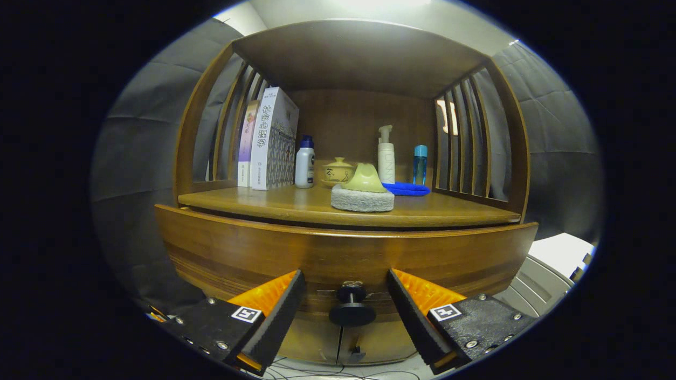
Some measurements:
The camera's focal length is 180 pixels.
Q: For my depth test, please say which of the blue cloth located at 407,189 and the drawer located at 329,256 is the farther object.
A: the blue cloth
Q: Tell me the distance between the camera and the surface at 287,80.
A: 43 centimeters
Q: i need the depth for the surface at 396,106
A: 50 centimeters
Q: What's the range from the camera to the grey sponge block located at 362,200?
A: 19 centimeters
